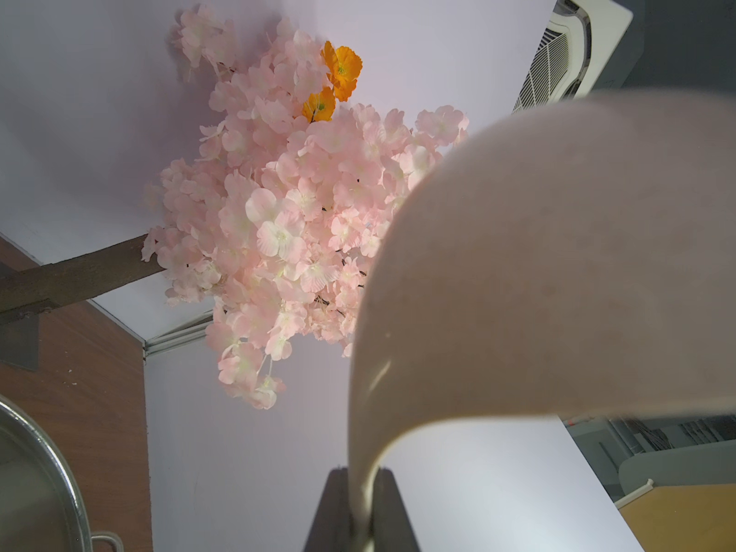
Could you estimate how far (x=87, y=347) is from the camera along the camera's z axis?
57.3cm

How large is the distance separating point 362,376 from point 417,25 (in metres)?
0.55

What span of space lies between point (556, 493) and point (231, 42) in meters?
1.01

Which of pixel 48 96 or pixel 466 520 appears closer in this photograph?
pixel 48 96

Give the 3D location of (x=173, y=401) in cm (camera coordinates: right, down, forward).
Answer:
(-50.0, 30.2, 76.1)

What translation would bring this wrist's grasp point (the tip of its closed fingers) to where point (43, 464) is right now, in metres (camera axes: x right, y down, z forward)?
(-0.257, 0.085, 0.138)

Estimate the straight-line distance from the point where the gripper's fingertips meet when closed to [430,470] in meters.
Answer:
0.72

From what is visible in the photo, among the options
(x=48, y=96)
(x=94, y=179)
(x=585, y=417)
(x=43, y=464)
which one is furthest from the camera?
(x=94, y=179)

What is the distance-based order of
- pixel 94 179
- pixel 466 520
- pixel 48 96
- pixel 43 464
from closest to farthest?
pixel 43 464 → pixel 48 96 → pixel 94 179 → pixel 466 520

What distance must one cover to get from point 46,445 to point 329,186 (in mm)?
312

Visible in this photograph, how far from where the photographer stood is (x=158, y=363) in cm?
81.0

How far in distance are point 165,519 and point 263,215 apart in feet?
2.46

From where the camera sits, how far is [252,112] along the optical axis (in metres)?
0.34

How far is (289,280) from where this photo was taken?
27.3cm

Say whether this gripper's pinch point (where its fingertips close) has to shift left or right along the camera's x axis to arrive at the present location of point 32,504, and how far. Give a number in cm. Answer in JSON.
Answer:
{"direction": "left", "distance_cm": 25.7}

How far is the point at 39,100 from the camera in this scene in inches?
15.90

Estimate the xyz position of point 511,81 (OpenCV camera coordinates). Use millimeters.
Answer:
(279, -355, 633)

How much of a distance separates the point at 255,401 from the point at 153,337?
720 millimetres

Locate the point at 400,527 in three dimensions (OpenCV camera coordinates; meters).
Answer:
(0.007, 0.051, 0.065)

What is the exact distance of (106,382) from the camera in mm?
588

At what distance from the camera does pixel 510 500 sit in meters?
0.68

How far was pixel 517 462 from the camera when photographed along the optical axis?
28.59 inches

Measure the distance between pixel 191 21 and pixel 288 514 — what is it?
2.757ft

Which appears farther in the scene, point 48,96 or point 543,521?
point 543,521

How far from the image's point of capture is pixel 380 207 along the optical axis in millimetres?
297

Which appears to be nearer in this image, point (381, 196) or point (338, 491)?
point (338, 491)

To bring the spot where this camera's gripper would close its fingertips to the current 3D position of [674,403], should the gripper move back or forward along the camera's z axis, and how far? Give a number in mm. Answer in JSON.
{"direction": "back", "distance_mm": 26}
